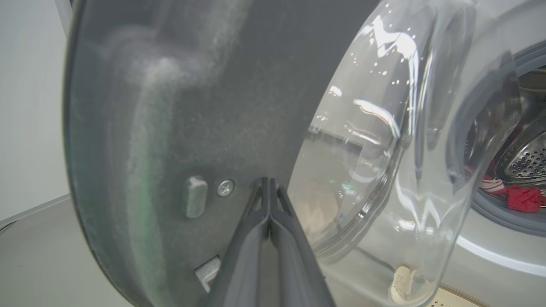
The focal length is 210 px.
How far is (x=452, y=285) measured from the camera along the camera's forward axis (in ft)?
1.378

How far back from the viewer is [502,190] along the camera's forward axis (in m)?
0.364
